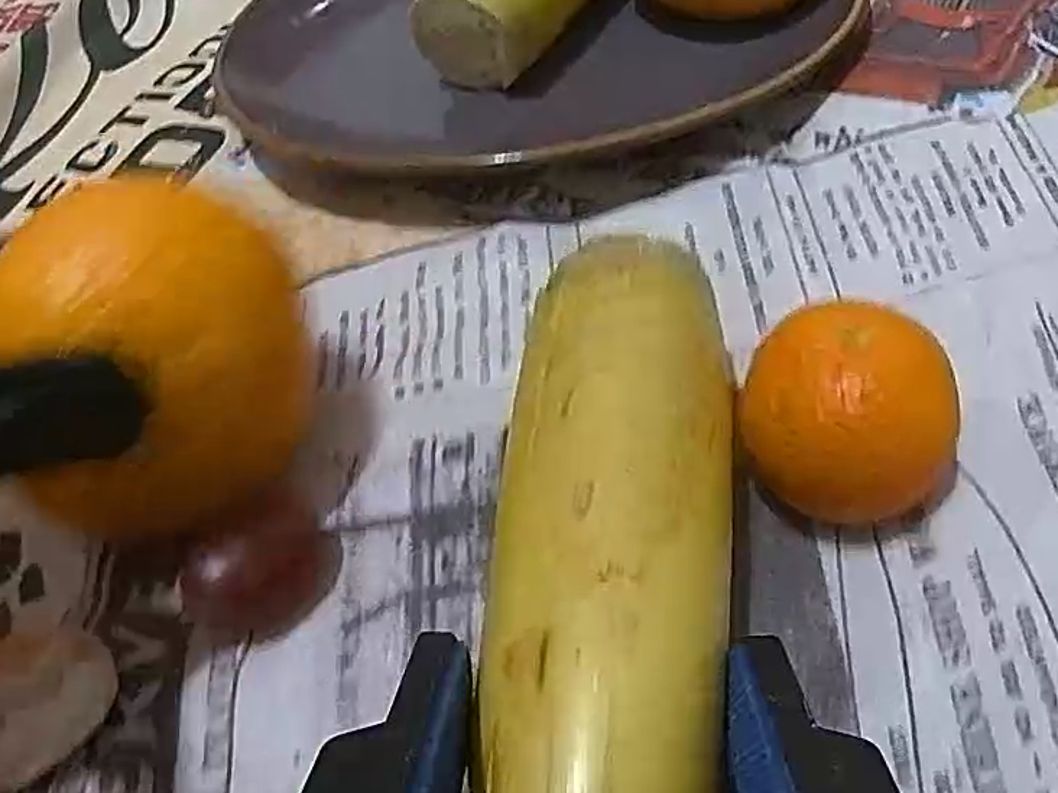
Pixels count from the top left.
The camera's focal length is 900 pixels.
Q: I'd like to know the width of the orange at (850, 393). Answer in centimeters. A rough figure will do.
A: 4 cm
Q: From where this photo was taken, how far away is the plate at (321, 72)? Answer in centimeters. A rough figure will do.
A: 25 cm
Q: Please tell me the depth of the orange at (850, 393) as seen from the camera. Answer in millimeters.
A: 132 mm
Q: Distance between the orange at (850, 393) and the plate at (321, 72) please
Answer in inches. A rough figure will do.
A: 8 in
